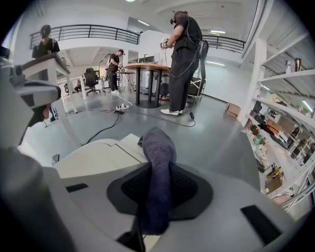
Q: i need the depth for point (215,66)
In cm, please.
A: 324.0 cm
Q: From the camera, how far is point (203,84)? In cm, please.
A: 217.4 cm
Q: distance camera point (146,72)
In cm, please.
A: 211.7 cm
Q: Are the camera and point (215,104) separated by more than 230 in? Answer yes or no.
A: no
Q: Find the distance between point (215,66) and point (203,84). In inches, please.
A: 126.0 in
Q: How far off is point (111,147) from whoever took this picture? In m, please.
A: 0.142 m
